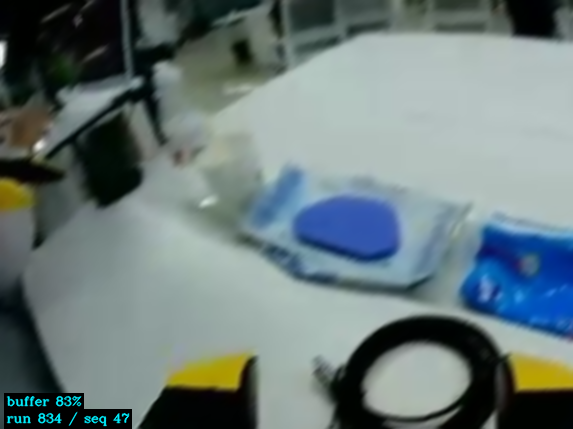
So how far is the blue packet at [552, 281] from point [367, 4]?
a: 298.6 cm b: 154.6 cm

a

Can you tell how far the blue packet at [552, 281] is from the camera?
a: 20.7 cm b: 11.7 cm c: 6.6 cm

a

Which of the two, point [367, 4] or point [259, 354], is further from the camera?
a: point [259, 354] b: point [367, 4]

b

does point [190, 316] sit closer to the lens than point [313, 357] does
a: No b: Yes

a

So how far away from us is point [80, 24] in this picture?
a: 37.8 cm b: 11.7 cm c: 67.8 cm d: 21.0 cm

c

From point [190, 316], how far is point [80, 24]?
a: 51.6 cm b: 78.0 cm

b

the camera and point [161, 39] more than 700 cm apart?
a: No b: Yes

a

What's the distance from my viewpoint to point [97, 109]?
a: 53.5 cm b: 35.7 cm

a

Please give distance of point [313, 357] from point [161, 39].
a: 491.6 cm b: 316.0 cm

a

